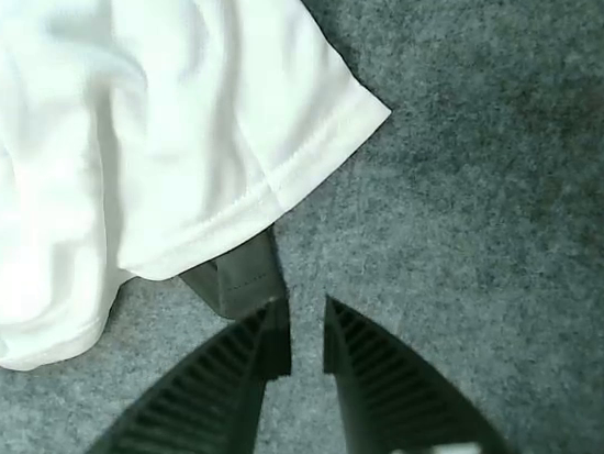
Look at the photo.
If I'm looking through this camera, how far away is the white shirt at (134, 130) in millimetres? Answer in JSON.
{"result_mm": 199}
Tell me the distance between the camera and pixel (301, 36). Use millimetres. Answer in JSON.
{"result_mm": 199}
What distance separates pixel (432, 424) from the camera in millimetres? Answer in JSON.
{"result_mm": 85}
Tell me how far into the scene pixel (409, 294) sits, measured from the camera. Use millimetres. Answer in JSON.
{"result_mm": 234}
Pixel (1, 33) is how far from the camera in millimetres? Answer in JSON.
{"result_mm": 171}
Tell me how far into the scene pixel (450, 39) sits, measured from the camera. Use millimetres. Answer in JSON.
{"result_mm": 216}
What's the distance between pixel (409, 294) and the white shirt at (134, 130) in millimetres? Answer in JSON.
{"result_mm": 141}
Report the depth value at pixel (535, 442). Use millimetres. Answer in JSON.
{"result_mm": 237}
